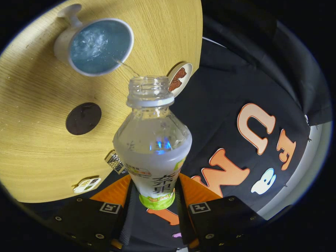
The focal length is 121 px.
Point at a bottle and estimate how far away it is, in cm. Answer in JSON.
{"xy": [153, 149], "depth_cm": 7.4}
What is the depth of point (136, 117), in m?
0.082
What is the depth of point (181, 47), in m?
0.403
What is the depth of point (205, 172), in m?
0.558
